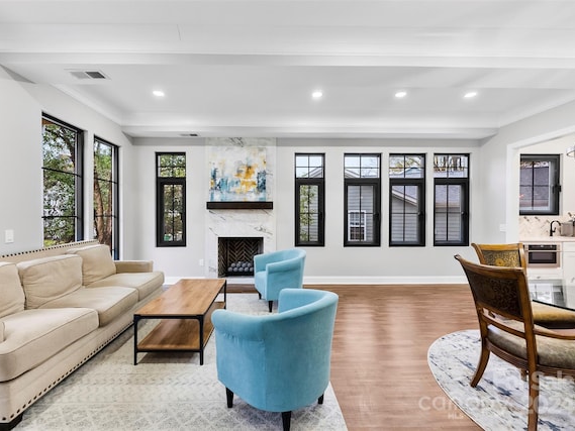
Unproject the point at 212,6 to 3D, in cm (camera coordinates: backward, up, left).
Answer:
(-222, 172, 62)

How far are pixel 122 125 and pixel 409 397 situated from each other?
5292mm

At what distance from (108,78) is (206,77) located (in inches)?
40.7

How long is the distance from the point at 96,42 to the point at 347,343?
3.82 m

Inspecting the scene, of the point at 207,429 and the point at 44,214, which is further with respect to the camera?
the point at 44,214

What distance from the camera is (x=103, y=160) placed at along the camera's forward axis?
14.0 feet

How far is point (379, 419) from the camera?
1.85 meters

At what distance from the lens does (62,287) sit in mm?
2629

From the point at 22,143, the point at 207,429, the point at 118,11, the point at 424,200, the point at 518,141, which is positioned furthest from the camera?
the point at 424,200

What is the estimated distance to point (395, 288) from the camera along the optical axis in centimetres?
497

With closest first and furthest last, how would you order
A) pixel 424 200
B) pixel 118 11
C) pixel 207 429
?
pixel 207 429
pixel 118 11
pixel 424 200

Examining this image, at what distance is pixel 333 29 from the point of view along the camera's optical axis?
2.52m

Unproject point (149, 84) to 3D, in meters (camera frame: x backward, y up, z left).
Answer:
(-3.32, 1.64, 1.74)

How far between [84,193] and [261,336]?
3630 millimetres

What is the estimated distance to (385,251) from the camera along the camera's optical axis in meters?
5.27

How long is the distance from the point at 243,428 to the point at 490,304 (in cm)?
180

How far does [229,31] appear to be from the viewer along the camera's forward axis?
2471mm

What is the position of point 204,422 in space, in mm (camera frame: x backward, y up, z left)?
(-1725, -1329, 537)

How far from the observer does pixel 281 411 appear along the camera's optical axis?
5.26 ft

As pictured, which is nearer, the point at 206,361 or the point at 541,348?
the point at 541,348

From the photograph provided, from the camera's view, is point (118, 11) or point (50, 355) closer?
point (50, 355)

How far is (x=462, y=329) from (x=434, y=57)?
2975 mm

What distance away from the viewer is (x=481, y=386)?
7.34 ft
